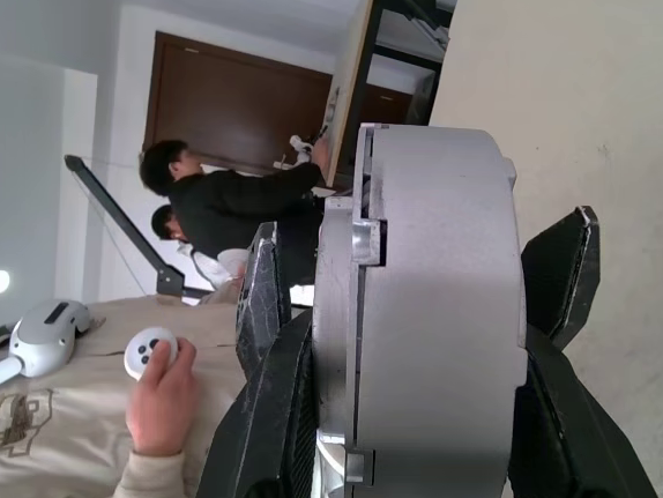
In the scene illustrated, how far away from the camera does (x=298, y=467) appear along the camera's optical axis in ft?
0.207

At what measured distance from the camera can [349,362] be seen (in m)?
0.069

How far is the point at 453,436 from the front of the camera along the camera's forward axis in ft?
0.221

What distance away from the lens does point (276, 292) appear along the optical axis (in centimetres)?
9.0

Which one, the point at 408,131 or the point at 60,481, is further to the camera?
the point at 60,481

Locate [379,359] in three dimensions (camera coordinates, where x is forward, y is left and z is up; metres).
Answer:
(0.068, -0.007, -0.017)

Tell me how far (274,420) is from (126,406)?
560mm

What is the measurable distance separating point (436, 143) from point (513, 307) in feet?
0.113

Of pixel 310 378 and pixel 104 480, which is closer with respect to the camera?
pixel 310 378

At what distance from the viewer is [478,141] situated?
8.4 centimetres

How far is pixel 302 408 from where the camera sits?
67mm

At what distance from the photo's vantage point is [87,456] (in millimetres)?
504

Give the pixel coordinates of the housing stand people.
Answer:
(230,207)

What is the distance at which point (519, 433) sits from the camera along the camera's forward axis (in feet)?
0.241

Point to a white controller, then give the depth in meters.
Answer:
(150, 350), 0.531 meters

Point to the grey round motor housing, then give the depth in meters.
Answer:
(439, 324), 0.067 meters

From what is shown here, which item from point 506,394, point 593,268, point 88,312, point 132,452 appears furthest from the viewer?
point 88,312

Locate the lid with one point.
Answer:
(344, 324)

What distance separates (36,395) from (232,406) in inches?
23.67

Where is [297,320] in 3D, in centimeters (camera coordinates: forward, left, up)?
(8.5, 0.6, -1.3)
